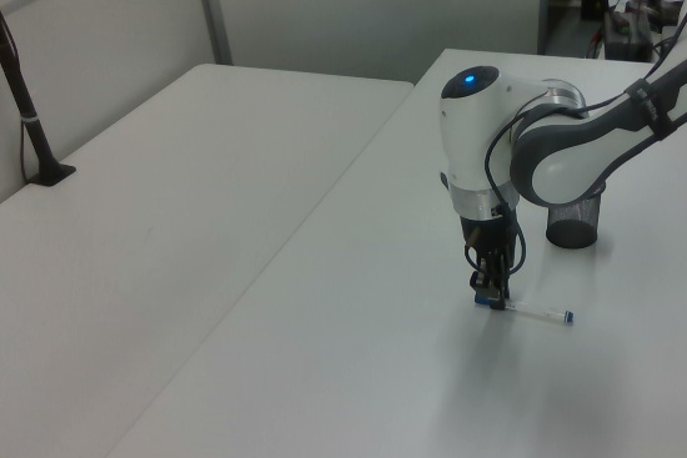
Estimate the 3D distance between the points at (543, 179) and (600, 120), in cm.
8.4
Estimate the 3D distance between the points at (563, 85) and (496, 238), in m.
0.211
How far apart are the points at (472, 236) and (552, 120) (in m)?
0.215
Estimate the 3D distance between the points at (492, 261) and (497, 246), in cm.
2.8
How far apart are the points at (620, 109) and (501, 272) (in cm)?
31.5
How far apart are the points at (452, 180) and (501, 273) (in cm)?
16.6
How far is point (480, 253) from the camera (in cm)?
100.6
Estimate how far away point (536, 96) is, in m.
0.881
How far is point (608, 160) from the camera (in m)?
0.812
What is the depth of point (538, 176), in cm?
81.7
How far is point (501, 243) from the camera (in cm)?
99.3
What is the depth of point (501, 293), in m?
1.071
